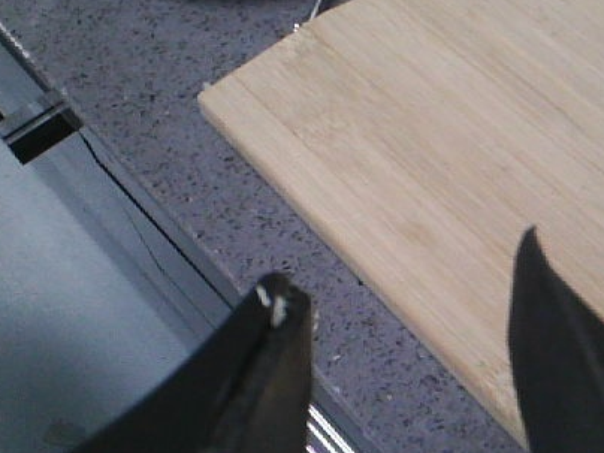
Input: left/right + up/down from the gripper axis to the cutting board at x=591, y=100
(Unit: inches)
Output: The sideways and vertical offset from the gripper's axis to the cutting board at x=591, y=100 is 3.6 inches to the right and 1.7 inches down.
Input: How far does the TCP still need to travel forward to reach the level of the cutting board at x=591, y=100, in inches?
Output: Measured along the approach axis, the fingertips are short of the cutting board at x=591, y=100 by 9.3 inches.
